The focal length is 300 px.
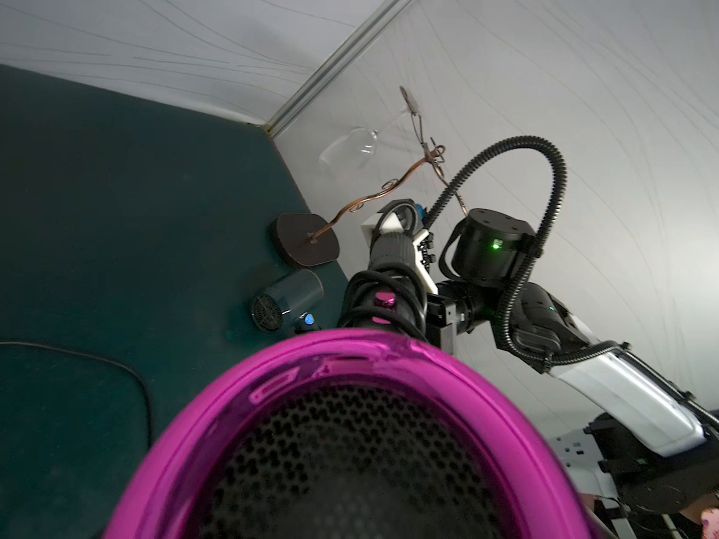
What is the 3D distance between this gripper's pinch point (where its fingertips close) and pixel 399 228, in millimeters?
185

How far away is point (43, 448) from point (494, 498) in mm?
346

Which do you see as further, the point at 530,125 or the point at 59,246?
the point at 530,125

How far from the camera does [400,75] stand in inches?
26.45

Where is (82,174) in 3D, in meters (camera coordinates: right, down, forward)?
(-0.335, -0.107, 0.351)

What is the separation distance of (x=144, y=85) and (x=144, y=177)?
167 millimetres

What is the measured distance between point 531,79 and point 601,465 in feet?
2.027

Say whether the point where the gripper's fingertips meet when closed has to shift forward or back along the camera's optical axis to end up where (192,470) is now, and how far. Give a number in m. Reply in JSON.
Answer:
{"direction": "back", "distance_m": 0.036}

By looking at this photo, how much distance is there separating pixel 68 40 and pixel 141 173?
0.525 feet

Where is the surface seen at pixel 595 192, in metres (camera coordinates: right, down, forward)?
(0.462, -0.142, 0.604)

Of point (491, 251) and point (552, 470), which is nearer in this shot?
point (552, 470)

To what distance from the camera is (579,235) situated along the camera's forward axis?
0.630 m

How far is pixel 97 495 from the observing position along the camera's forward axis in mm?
256

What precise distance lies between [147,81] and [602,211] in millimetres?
849

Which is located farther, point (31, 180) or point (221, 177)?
point (221, 177)

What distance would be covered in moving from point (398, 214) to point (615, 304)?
2.050 ft

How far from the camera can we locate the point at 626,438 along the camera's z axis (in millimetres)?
403

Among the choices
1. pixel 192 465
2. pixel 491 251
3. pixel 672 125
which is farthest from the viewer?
pixel 672 125

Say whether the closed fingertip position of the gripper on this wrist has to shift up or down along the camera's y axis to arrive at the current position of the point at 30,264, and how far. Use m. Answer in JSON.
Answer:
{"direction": "up", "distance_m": 0.052}

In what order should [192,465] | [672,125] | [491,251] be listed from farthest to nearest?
[672,125]
[491,251]
[192,465]

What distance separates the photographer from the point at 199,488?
0.199 feet

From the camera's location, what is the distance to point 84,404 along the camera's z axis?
27.1 cm

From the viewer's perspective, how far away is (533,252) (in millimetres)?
297

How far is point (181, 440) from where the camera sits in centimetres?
6.3

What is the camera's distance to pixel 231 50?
510mm

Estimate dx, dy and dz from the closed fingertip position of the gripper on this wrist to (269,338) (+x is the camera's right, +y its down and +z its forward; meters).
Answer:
(-0.141, 0.055, 0.384)

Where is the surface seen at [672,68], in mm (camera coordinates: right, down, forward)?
(535, -324, 524)
